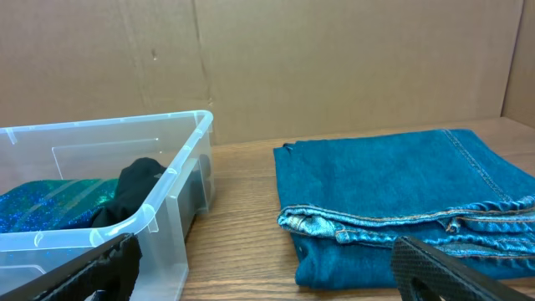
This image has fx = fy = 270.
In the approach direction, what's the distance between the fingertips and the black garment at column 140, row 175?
10.6 inches
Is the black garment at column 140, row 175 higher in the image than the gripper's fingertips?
yes
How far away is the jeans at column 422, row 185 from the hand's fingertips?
12.1 inches
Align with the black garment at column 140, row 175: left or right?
left
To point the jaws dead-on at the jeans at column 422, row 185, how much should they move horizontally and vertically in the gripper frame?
7.6 inches right and 4.2 inches down
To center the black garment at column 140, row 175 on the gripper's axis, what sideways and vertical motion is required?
7.2 inches left and 4.9 inches down
